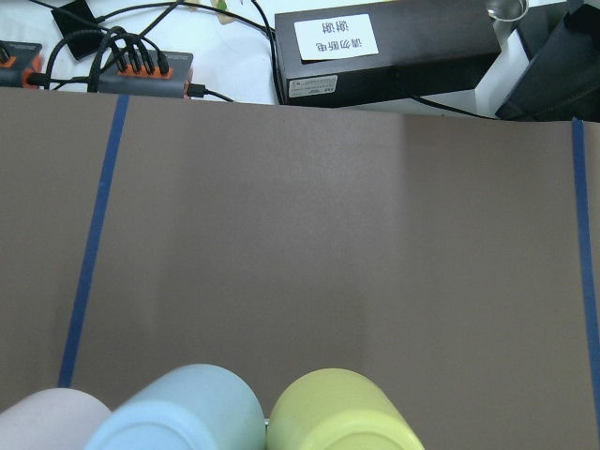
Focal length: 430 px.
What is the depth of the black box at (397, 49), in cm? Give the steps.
True size ≈ 22.9 cm
Edges: (278, 63), (496, 39)
Apparent size = √((496 − 278)² + (63 − 39)²) = 219 px
Distance from the camera = focal length × true size / apparent size = 430 × 22.9 / 219 = 45.0 cm
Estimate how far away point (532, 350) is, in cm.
33.4
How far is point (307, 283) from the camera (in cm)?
34.2
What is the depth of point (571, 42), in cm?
48.4
